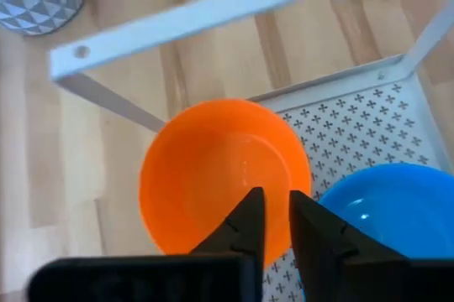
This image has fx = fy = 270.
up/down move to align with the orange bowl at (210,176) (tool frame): down 4.4 cm
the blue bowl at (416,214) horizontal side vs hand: right
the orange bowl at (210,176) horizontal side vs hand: left
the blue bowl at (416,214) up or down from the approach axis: down
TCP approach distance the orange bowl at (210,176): 11.7 cm
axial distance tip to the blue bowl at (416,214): 7.8 cm
